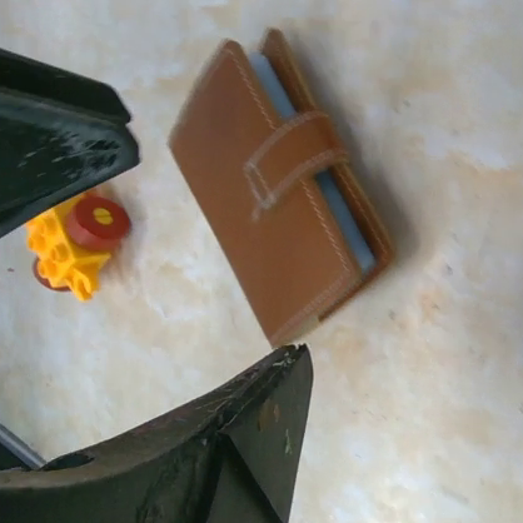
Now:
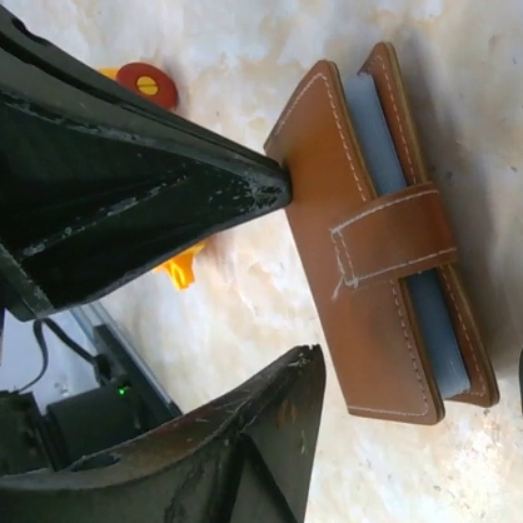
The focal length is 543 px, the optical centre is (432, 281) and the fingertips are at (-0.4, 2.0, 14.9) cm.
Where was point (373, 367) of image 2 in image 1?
[291, 283]
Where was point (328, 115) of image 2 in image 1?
[237, 81]
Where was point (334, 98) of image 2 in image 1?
[241, 65]
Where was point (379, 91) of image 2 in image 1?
[273, 64]
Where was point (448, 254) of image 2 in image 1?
[342, 154]
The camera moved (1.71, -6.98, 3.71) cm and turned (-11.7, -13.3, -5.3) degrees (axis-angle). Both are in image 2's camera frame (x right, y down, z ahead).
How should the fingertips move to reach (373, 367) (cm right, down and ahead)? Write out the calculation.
Match in image 1: (291, 283)
Lens distortion: small
With the camera's turn undone = (291, 283) rotated by (11.7, 13.3, 5.3) degrees = (424, 165)
Shift in y = 165 - 367 = -202 px
Pixels from centre = 165 - 281 = -116 px
Depth = (focal length · move down - pixels from centre · move ahead) / shift = (543 · (-6.98) - (-116) · 3.71) / (-202) = (-3790.14 - (-430.36)) / (-202) = -3359.78 / (-202) = 16.6 cm
Right of the camera = (x - centre x) · depth / focal length = (373 - 432) · 16.6 / 543 = -1.8 cm
Down from the camera = (y - centre y) · depth / focal length = (367 - 281) · 16.6 / 543 = 2.6 cm
From the fingertips = (right, down, depth) - fingertips = (-1.8, 2.6, 16.6) - (-0.4, 2.0, 14.9) = (-1.4, 0.6, 1.7) cm
Would closing now pinch that exact spot? maybe
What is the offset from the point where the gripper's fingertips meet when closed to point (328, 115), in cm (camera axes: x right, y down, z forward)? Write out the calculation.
Match in image 1: (237, 81)
Lens distortion: small
With the camera's turn undone = (237, 81) rotated by (11.7, 13.3, 5.3) degrees = (383, -55)
Shift in y = -55 - 115 = -170 px
Pixels from centre = -55 - 281 = -336 px
Depth = (focal length · move down - pixels from centre · move ahead) / shift = (543 · (-6.98) - (-336) · 3.71) / (-170) = (-3790.14 - (-1246.56)) / (-170) = -2543.58 / (-170) = 15.0 cm
Right of the camera = (x - centre x) · depth / focal length = (328 - 432) · 15.0 / 543 = -2.9 cm
Down from the camera = (y - centre y) · depth / focal length = (115 - 281) · 15.0 / 543 = -4.6 cm
From the fingertips = (right, down, depth) - fingertips = (-2.9, -4.6, 15.0) - (-0.4, 2.0, 14.9) = (-2.5, -6.6, 0.1) cm
Would closing now pinch that exact spot? no
